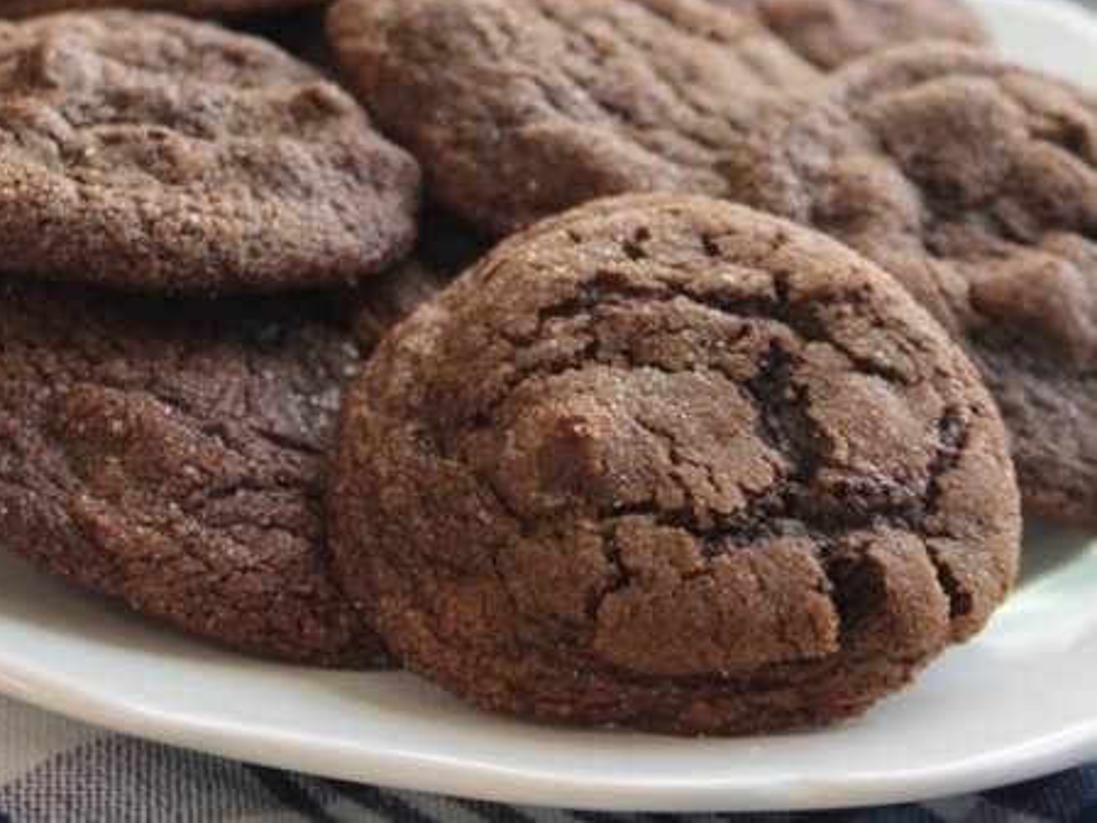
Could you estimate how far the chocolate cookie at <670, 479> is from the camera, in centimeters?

It's roughly 36.8 centimeters from the lens.

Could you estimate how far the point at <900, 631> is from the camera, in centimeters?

It's roughly 36.2 centimeters from the lens.

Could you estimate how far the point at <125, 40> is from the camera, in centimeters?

It's roughly 42.5 centimeters from the lens.

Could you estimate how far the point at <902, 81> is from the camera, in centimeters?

It's roughly 44.0 centimeters from the lens.

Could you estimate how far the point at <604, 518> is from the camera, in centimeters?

It's roughly 36.6 centimeters from the lens.

